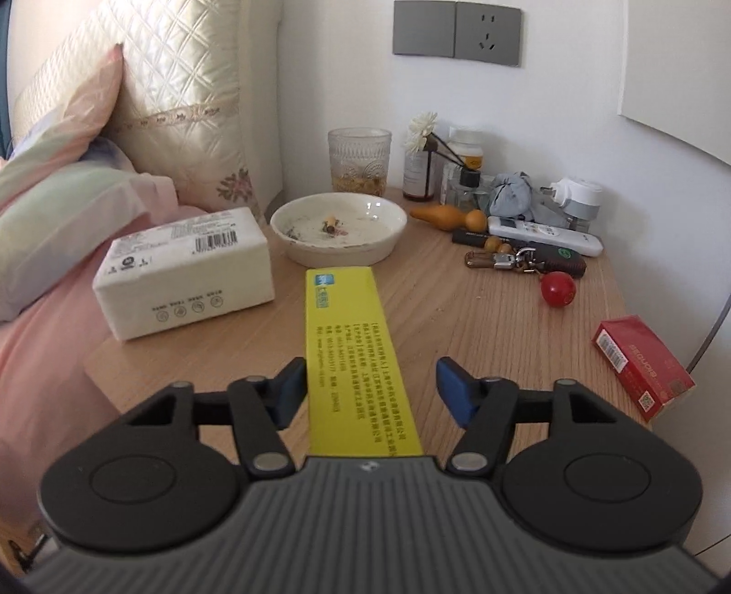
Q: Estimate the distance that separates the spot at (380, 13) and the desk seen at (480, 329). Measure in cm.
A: Around 43.4 cm.
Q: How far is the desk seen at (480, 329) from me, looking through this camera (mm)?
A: Around 240 mm.
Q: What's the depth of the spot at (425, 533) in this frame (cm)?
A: Around 3.9 cm.
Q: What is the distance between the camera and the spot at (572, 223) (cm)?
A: Around 37.0 cm.
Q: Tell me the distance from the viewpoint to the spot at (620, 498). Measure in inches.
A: Around 1.5 in.
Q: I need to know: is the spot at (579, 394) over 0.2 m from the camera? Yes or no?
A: No.
